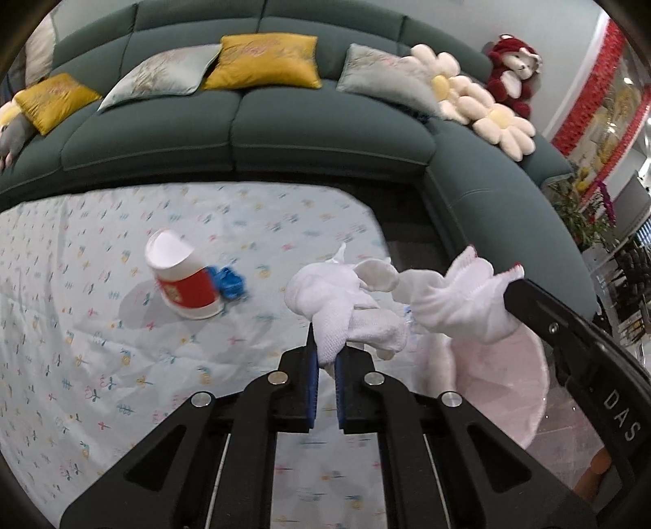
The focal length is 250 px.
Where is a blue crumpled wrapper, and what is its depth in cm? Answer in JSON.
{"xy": [229, 282], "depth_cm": 24.7}
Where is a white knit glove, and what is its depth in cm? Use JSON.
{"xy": [346, 301], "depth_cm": 11.0}
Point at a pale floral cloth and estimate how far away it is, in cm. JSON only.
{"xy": [121, 366], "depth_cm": 18.1}
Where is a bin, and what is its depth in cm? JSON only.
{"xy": [508, 390], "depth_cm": 30.9}
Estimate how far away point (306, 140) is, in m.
0.685
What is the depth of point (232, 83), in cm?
66.0
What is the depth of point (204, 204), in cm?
32.3
